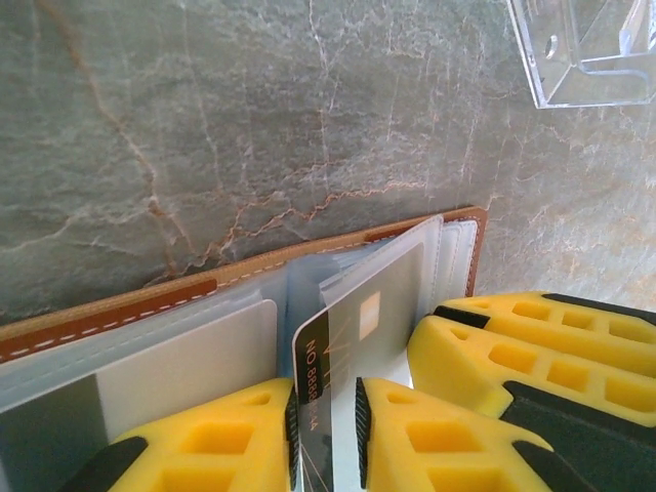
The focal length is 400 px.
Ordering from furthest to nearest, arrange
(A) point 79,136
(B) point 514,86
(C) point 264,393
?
(B) point 514,86, (C) point 264,393, (A) point 79,136

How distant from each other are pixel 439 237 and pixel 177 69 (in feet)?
0.284

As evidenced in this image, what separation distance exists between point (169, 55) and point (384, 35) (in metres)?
0.049

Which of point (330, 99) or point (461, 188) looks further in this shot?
point (461, 188)

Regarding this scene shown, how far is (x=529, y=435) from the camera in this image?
6.4 cm

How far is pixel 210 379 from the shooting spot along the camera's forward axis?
81 mm

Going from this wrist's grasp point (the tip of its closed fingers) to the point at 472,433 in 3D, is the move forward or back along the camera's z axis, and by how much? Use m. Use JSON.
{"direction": "back", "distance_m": 0.027}

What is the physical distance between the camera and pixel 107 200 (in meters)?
0.066

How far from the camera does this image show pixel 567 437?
79 millimetres

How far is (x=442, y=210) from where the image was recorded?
0.127m

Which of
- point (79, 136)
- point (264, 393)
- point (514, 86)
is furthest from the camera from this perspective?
point (514, 86)

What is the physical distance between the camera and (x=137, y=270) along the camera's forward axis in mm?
73

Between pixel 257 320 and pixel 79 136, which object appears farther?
pixel 257 320

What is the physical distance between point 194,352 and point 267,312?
0.018 m

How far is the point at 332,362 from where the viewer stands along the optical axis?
0.296ft

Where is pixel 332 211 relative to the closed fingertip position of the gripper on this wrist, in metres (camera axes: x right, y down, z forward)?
(0.001, -0.043, 0.004)

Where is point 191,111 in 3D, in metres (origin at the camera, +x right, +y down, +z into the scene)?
(-0.023, -0.023, 0.069)

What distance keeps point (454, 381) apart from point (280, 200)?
0.203ft

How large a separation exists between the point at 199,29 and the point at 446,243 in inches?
3.64

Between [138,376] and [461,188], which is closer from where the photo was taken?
[138,376]

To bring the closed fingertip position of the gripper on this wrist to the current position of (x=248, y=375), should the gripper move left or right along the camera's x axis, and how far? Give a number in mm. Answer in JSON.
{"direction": "left", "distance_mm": 18}

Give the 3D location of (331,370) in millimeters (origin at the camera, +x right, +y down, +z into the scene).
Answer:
(2, 28, 91)

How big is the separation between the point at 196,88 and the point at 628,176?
26.5 cm

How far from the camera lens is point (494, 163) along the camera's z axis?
0.137 metres

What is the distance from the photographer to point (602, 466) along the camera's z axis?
0.076m

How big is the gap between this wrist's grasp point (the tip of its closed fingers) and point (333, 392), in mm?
2

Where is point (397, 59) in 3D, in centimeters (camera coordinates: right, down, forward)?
(1.7, -4.4, 9.4)
